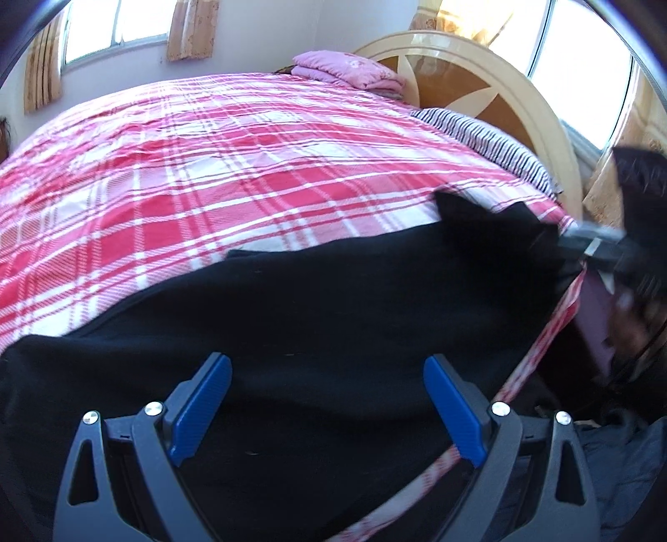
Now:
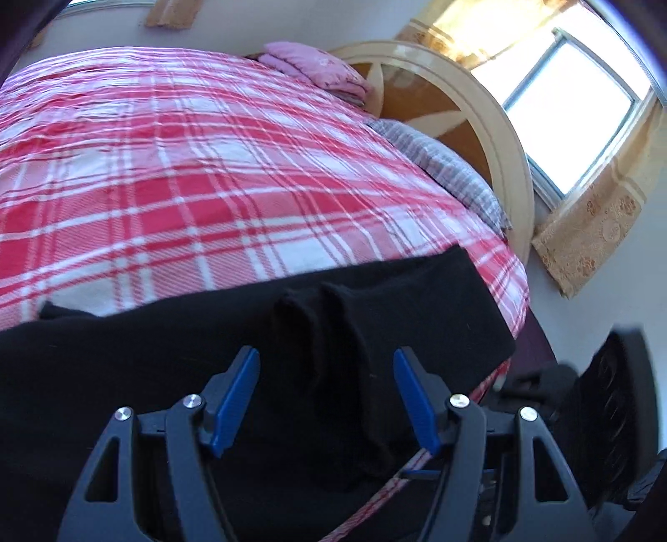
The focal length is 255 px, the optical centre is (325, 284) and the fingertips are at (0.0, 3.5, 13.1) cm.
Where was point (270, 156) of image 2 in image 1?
[356, 151]
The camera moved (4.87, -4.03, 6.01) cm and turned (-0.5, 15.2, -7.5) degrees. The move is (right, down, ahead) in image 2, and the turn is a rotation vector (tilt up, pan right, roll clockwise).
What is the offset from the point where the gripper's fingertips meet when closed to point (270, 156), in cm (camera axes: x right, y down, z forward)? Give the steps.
Same point in image 1: (356, 151)
Lens distortion: too large to triangulate
Depth by eye ~ 28.1 cm
Right of the camera ~ -6.8 cm
Down from the camera ~ -15.8 cm
From the fingertips = (right, down, depth) - fingertips = (-6.8, -15.8, 28.1) - (0.0, 3.5, 13.1) = (-6.8, -19.3, 15.0) cm
Between the fingers? no
